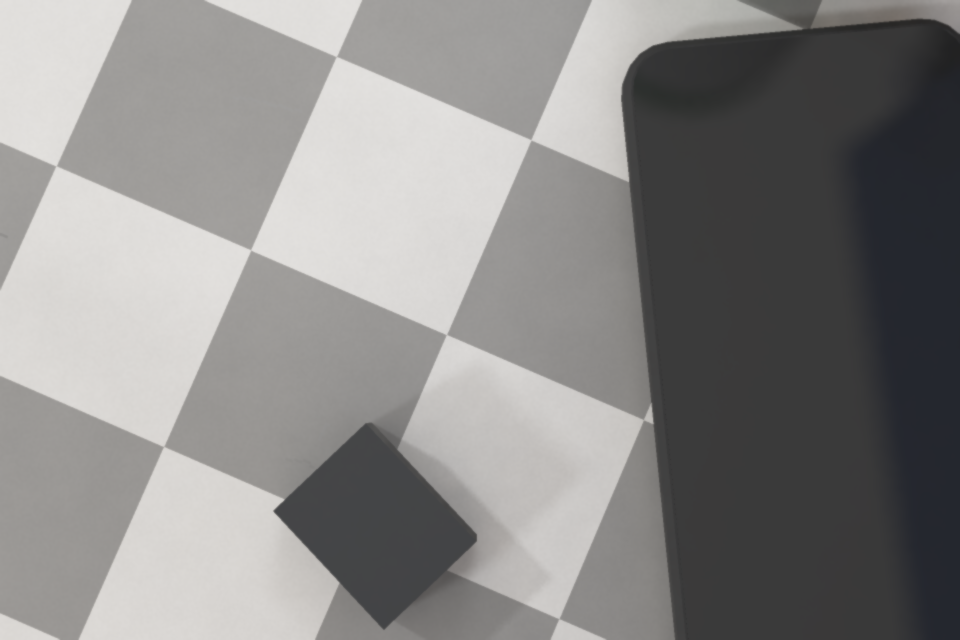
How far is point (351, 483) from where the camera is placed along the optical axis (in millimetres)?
306

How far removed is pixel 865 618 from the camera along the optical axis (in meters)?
0.314

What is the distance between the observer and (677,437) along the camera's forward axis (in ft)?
1.036

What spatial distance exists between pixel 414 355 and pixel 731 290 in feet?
0.225

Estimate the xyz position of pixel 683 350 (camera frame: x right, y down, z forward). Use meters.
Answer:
(0.042, 0.006, 0.317)

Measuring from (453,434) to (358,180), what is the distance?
5.8 centimetres

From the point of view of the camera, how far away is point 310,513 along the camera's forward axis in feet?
1.001

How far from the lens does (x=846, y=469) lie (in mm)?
316

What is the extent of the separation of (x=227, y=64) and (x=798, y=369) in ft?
0.454

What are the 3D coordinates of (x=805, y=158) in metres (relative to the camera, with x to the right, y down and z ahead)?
(0.068, -0.034, 0.319)

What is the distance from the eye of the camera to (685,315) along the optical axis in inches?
12.49

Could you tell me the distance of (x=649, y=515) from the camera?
1.060 feet

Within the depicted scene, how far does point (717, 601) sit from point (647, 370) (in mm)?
50

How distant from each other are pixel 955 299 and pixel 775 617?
0.076m

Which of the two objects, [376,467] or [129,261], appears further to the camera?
[129,261]

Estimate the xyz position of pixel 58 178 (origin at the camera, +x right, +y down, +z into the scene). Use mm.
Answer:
(-91, -30, 327)

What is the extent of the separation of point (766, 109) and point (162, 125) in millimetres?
129

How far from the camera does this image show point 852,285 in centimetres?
31.8

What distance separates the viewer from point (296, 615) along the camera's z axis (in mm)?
322
